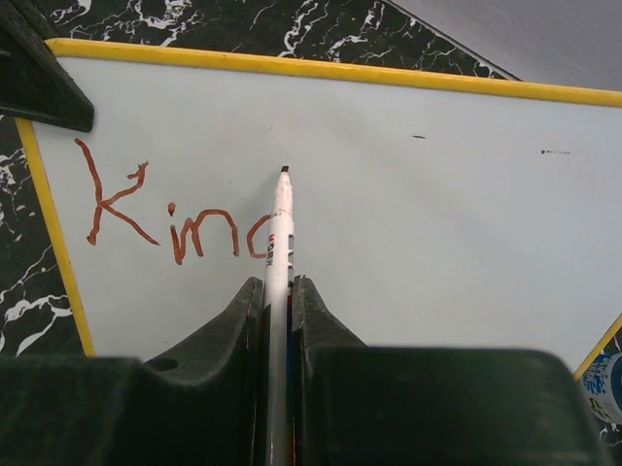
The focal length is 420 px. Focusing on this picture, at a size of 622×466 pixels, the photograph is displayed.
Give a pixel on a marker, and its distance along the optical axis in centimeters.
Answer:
(281, 243), 15.3 centimeters

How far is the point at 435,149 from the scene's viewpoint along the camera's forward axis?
0.661 ft

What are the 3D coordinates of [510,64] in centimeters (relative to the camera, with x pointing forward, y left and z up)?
(53.1, -25.0, 21.1)

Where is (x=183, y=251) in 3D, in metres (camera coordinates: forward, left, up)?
(0.222, 0.068, -0.010)

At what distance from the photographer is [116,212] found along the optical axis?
0.674 feet

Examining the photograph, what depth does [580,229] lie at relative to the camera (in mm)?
236

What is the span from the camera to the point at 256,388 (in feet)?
0.344

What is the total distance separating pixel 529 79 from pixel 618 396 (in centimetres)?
37.4

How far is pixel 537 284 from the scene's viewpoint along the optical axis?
257mm

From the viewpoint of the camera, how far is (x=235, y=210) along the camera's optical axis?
0.210 m

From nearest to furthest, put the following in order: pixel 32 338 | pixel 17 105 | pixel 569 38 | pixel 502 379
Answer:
pixel 502 379, pixel 17 105, pixel 32 338, pixel 569 38

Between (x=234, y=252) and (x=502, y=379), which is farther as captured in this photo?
(x=234, y=252)

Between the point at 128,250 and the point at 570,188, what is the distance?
23.3 cm

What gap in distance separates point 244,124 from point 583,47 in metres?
0.471

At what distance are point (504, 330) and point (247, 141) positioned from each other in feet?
0.681

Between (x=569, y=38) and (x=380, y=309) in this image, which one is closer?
(x=380, y=309)

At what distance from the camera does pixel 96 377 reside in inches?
1.25

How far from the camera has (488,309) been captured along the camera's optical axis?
0.265 m
